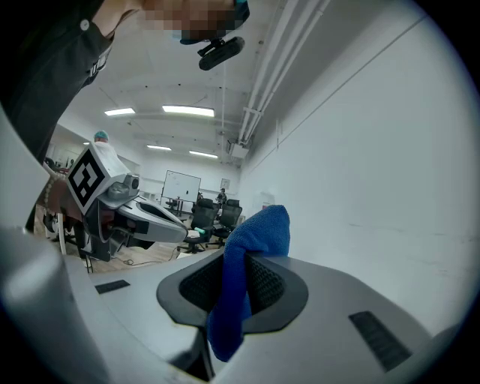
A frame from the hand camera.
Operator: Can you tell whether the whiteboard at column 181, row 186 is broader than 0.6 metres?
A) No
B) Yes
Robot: B
